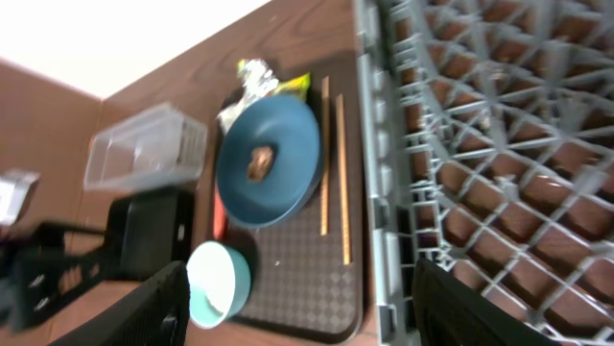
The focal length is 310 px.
From the jaws, how far left or right is the bowl seen at x=275, y=125 (centimetres)? Answer: left: 4.9 cm
Compute the distance along the gripper's forward axis from the finger tips to the bowl seen at x=275, y=125. Answer in centimetres. Answer: ~42.4 cm
